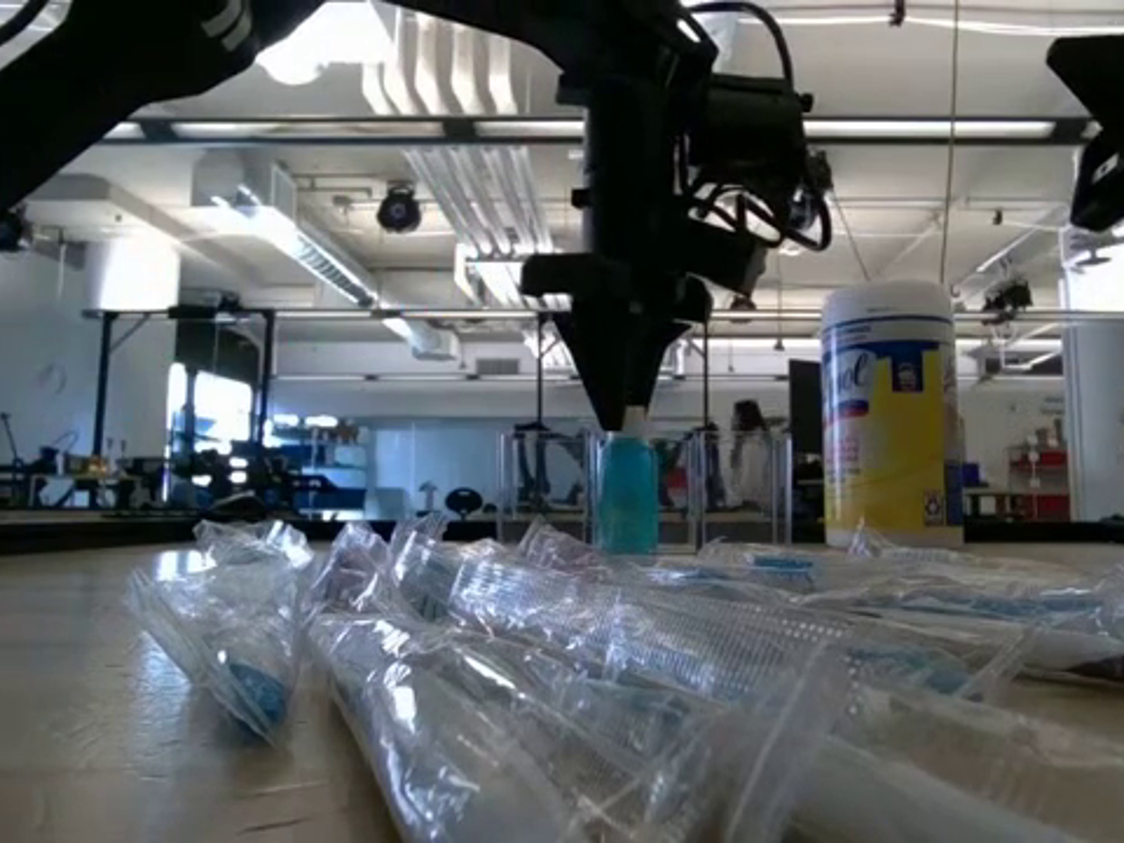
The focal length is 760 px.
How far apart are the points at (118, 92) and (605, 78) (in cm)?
26.8
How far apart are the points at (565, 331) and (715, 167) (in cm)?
13.8
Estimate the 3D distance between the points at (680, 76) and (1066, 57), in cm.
20.8
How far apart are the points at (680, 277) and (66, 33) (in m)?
0.356
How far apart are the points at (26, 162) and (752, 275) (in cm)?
40.1
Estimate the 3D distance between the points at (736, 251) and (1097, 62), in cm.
19.6
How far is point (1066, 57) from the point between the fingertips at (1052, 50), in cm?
1.1
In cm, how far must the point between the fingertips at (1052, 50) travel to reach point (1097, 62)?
2.2
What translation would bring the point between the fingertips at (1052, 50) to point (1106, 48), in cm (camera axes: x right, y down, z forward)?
2.1, 0.4, -1.0
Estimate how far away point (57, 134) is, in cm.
41.0
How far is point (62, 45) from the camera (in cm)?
40.2
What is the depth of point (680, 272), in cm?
48.4
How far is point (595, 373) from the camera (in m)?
0.459
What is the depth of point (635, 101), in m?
0.445
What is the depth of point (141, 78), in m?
0.420
